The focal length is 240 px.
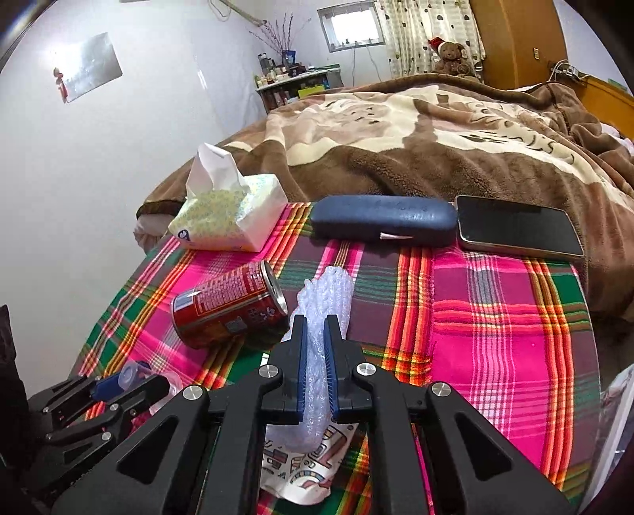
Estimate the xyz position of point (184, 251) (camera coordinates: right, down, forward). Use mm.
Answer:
(-181, -16, 318)

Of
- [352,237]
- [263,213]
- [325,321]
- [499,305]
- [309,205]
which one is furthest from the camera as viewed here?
[309,205]

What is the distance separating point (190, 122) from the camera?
131.1 cm

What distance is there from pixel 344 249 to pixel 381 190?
19.0 cm

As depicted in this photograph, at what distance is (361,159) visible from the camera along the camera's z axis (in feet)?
1.27

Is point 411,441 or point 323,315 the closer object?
point 411,441

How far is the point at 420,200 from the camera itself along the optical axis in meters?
0.21

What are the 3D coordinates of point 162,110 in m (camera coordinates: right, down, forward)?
(-0.921, -0.945, 1.090)

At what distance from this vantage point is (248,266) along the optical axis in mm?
177

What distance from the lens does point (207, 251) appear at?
0.983 feet

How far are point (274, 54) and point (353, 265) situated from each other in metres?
2.67

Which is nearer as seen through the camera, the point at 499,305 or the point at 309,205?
the point at 499,305

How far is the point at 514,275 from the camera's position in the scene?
0.500 feet

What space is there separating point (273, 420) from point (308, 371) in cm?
4.0

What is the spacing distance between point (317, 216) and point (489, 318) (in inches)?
7.21

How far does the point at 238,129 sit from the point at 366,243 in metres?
1.97

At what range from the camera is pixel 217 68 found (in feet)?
4.52

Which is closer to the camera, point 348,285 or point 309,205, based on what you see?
point 348,285

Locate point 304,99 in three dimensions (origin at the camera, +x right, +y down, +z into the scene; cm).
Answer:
(-4.0, -98.6, 123.6)

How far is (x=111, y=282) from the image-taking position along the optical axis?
0.98 meters

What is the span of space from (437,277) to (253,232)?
0.609 ft

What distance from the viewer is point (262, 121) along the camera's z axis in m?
0.86

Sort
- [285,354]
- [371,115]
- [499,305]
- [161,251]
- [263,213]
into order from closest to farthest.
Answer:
[285,354] < [499,305] < [263,213] < [161,251] < [371,115]
